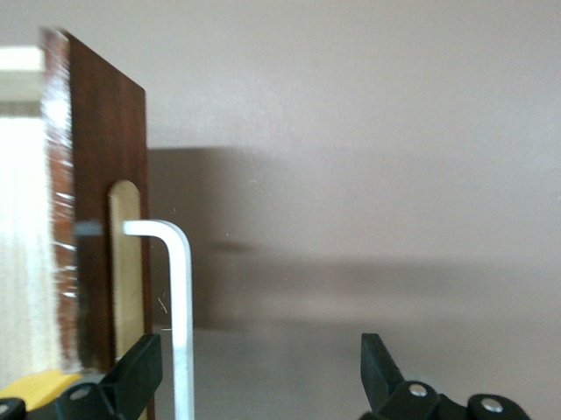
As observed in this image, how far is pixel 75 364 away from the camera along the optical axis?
142 mm

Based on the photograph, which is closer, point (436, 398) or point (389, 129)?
point (436, 398)

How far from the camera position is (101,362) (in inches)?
6.00

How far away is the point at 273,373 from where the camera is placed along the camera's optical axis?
327 mm

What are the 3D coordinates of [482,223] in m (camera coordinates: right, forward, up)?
(0.179, 0.302, -0.009)

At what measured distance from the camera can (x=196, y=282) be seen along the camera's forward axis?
326mm

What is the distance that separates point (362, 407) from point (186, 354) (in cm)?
23.0

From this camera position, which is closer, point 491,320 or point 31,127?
point 31,127

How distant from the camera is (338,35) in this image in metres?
0.30

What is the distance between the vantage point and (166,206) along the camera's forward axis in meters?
0.32

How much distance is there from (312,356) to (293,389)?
0.04 m

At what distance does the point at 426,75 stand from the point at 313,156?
122mm

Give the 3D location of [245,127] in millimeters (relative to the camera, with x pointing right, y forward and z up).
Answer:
(-34, 312, 80)

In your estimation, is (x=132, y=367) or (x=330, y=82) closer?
(x=132, y=367)

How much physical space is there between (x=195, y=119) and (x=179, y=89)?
0.03 m

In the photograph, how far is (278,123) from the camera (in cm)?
31.0

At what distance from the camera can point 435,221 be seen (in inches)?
12.02

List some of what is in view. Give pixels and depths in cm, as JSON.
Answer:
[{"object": "handle", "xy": [180, 297], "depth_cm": 16.6}]
